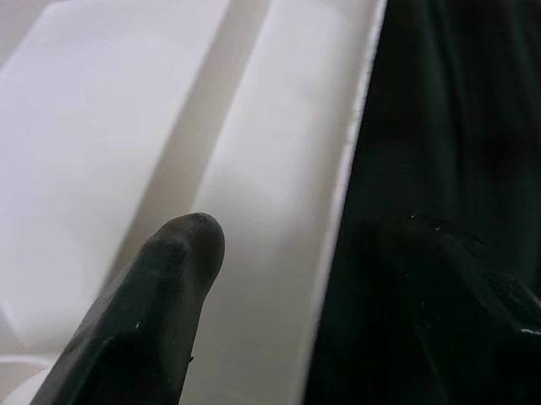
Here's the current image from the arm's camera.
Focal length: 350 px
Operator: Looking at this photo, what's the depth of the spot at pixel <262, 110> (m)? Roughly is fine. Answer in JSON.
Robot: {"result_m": 0.14}
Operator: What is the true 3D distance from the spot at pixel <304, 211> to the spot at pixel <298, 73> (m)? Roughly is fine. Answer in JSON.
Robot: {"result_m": 0.07}
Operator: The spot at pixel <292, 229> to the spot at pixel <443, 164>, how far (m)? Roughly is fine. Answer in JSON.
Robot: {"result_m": 0.06}
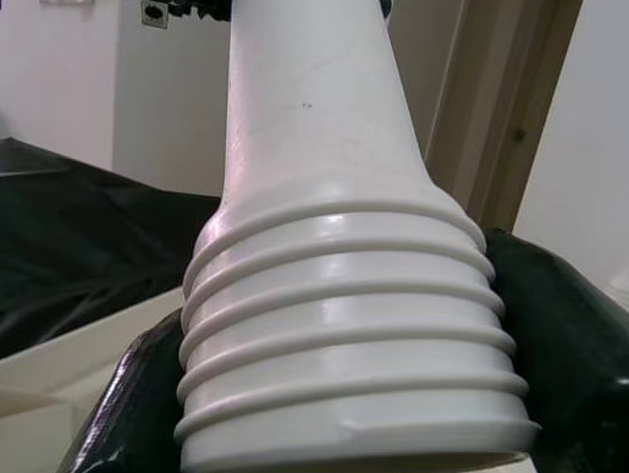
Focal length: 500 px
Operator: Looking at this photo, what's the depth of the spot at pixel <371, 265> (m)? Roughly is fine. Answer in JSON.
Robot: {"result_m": 0.06}
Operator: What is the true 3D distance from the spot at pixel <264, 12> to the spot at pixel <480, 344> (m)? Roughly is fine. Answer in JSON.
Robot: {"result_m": 0.07}
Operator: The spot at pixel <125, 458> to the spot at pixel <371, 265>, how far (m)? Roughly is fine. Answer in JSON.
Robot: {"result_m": 0.04}
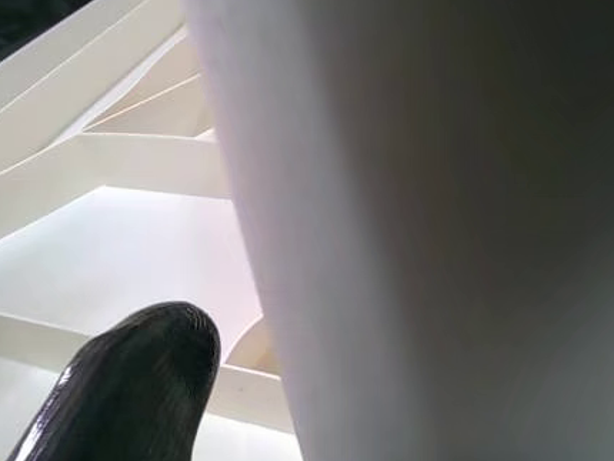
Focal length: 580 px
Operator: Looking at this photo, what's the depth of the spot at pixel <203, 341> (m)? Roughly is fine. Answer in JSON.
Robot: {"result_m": 0.08}
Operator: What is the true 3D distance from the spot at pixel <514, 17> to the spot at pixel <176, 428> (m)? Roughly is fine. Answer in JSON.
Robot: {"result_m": 0.06}
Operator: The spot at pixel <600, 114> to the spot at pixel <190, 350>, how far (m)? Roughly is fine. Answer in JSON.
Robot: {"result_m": 0.06}
